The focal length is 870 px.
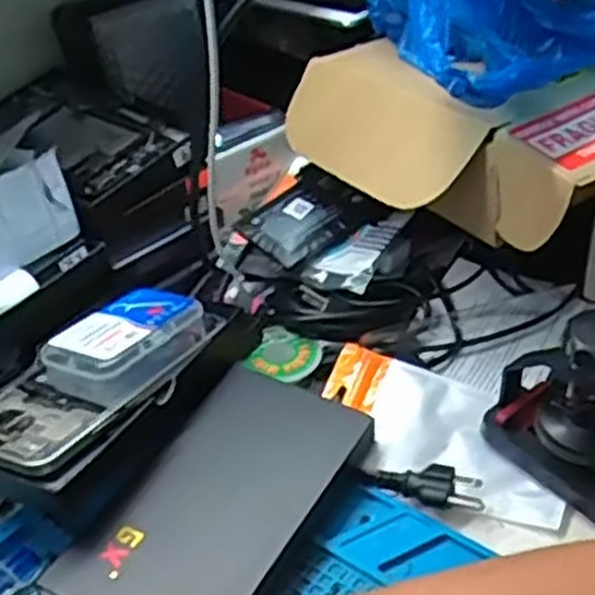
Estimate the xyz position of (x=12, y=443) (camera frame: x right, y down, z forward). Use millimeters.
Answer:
(-148, 76, 468)

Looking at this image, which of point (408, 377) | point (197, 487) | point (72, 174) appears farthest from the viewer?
point (72, 174)

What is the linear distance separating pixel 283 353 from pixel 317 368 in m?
0.025

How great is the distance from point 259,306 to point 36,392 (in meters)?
0.163

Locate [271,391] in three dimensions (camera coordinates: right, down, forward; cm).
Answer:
(-1.6, 5.7, 53.4)

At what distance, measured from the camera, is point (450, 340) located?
2.007 ft

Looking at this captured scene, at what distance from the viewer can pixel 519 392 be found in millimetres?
527

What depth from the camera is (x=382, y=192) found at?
55.3cm

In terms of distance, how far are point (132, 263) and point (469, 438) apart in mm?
265

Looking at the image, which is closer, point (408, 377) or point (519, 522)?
point (519, 522)

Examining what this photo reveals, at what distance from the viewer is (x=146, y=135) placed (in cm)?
63.1

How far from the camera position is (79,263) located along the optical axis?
0.581 m

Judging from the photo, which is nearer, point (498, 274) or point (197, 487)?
point (197, 487)

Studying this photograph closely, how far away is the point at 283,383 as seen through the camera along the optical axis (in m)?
0.544

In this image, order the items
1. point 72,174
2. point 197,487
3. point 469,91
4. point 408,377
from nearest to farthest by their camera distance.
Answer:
1. point 469,91
2. point 197,487
3. point 408,377
4. point 72,174

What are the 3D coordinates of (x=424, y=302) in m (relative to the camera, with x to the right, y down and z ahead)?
(0.091, 0.004, 0.620)

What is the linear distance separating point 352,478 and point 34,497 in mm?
174

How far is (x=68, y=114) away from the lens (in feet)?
2.209

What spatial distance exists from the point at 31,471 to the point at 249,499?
0.390ft

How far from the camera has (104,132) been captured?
0.652m

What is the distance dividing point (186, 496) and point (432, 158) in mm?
247

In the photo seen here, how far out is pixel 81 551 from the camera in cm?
46.5

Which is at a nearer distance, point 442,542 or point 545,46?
point 442,542
